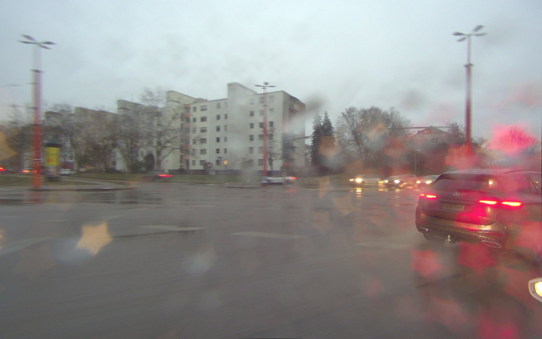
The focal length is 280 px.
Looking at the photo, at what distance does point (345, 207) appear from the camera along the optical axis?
1104 centimetres

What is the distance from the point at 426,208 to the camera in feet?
15.7

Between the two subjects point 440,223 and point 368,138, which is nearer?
point 440,223

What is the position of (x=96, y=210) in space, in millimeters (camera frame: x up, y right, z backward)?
(-1235, -5921, -9300)

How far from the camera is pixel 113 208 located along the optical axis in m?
9.77

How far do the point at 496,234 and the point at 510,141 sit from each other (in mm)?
23739

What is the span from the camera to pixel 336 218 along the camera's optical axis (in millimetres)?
8630

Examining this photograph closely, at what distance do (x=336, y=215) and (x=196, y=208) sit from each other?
5055mm

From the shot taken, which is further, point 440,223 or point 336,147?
point 336,147

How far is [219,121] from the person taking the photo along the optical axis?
7030 cm

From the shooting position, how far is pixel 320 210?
33.2 ft

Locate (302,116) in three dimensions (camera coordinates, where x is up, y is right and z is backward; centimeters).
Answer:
(1389, 776, -7314)

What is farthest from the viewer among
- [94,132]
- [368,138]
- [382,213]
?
[94,132]

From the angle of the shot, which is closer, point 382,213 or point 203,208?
point 382,213

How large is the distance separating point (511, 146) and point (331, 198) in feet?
58.9

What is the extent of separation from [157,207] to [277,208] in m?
4.42

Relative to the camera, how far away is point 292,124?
222ft

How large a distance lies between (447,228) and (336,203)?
7.61 meters

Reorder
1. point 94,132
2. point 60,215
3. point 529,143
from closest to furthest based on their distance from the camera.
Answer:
point 60,215, point 529,143, point 94,132

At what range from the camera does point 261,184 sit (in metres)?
36.0

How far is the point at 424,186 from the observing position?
4819 mm

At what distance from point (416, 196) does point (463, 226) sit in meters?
0.83

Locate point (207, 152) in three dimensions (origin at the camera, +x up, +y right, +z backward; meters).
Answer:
(4.60, -16.99, -72.03)
